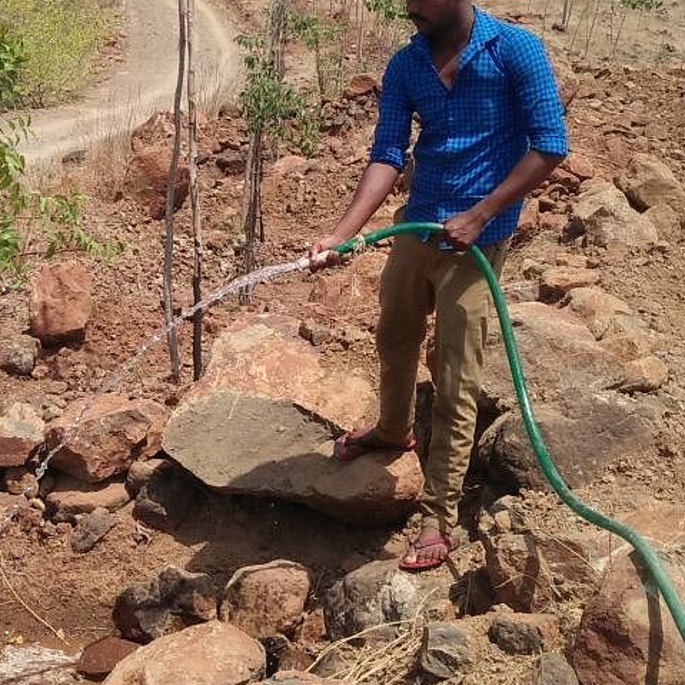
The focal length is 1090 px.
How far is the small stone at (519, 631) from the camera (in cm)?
301.4
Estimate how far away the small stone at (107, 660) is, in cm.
376.8
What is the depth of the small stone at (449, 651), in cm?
301.2
